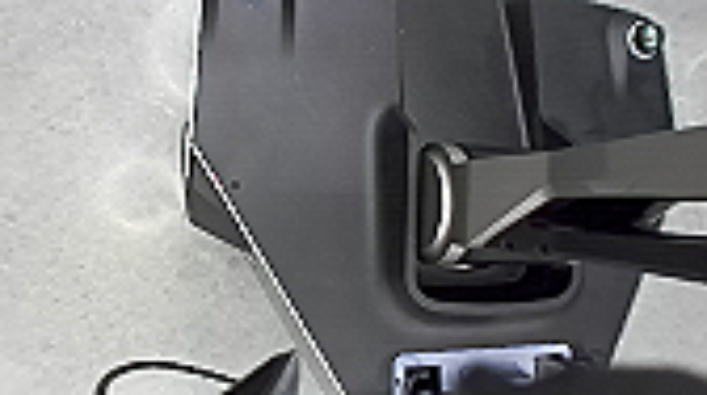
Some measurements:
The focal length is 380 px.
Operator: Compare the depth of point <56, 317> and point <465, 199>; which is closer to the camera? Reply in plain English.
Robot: Point <465, 199> is nearer the lens.
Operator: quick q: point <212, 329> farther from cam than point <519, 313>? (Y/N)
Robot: Y
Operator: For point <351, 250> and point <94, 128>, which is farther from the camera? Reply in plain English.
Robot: My answer is point <94, 128>.
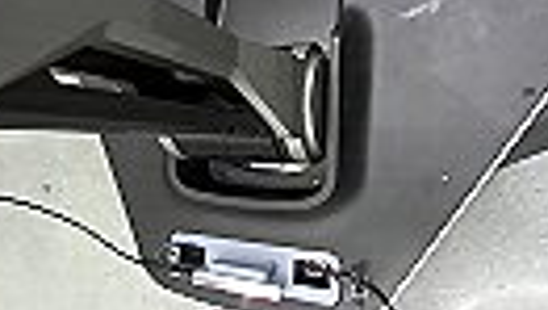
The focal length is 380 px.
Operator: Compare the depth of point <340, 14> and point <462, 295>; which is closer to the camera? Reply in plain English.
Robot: Point <340, 14> is nearer the lens.
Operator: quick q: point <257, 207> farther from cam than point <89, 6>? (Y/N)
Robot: Y
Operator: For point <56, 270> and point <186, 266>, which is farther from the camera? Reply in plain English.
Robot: My answer is point <56, 270>.
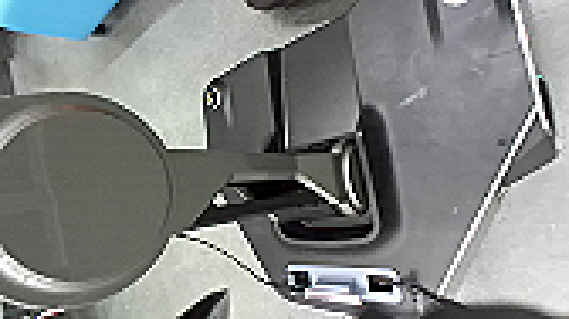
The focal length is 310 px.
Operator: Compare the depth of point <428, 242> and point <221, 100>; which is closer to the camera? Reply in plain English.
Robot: Point <428, 242> is nearer the lens.
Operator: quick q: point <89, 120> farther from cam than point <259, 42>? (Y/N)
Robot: N
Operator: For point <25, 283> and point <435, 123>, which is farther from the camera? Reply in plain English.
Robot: My answer is point <435, 123>.
